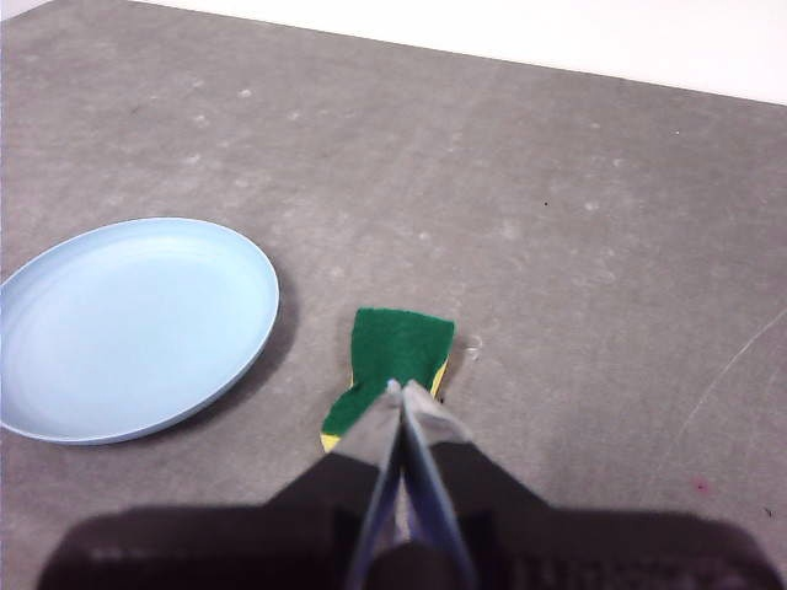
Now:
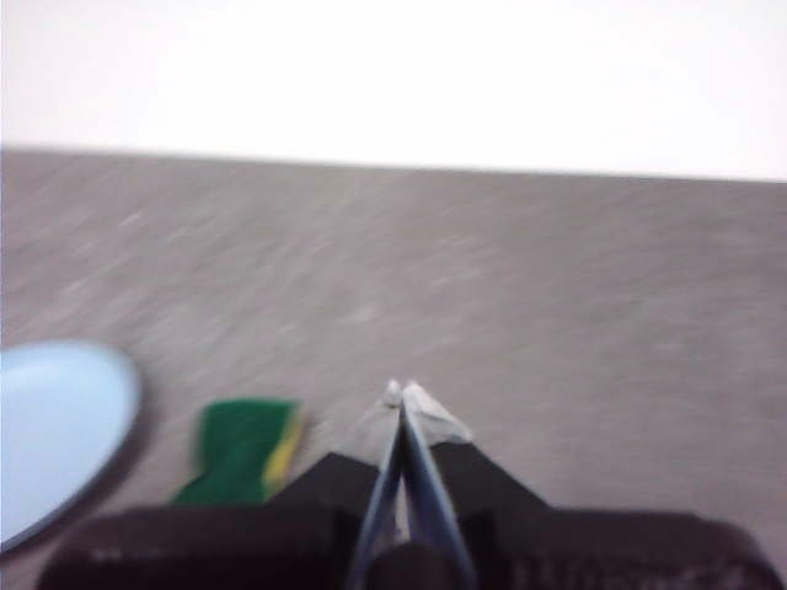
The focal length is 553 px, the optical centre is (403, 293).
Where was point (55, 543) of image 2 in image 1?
[202, 433]
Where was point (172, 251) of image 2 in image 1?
[293, 134]
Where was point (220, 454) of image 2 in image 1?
[380, 366]
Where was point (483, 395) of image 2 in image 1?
[651, 341]
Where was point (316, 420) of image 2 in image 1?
[467, 344]
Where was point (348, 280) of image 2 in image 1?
[488, 191]
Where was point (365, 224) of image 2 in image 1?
[502, 129]
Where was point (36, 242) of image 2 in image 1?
[148, 105]
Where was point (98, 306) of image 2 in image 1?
[222, 185]
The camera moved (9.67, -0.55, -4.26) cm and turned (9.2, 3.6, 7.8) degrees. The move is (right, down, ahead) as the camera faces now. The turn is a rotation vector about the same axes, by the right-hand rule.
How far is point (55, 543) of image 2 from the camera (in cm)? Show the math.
In image 1: (202, 433)
Lens distortion: small
Corrected for the turn = (202, 433) rotated by (-9.2, -3.6, -7.8) degrees = (177, 569)
Shift in x = 177 - 55 = 122 px
Pixels from centre = 177 - 403 = -226 px
Depth = (focal length * move right - pixels from centre * move ahead) / shift = (553 * 9.67 - (-226) * (-4.26)) / 122 = (5347.51 - 962.76) / 122 = 4384.75 / 122 = 35.9 cm
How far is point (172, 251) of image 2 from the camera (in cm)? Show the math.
In image 1: (293, 134)
Lens distortion: small
Corrected for the turn = (293, 134) rotated by (-9.2, -3.6, -7.8) degrees = (246, 243)
Shift in x = 246 - 172 = 74 px
Pixels from centre = 246 - 403 = -157 px
Depth = (focal length * move right - pixels from centre * move ahead) / shift = (553 * 9.67 - (-157) * (-4.26)) / 74 = (5347.51 - 668.82) / 74 = 4678.69 / 74 = 63.2 cm
